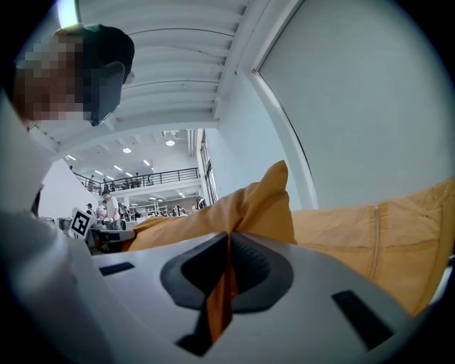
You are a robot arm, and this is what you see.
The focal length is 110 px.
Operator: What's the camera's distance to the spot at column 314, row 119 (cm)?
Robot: 61.0 cm
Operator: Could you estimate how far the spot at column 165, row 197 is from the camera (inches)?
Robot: 197.9 in
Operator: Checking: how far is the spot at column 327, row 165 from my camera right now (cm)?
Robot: 59.8 cm
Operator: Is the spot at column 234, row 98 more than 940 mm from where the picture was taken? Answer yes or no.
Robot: yes
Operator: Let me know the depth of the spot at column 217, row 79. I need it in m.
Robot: 1.300 m
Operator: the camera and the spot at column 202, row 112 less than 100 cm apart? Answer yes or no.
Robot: no
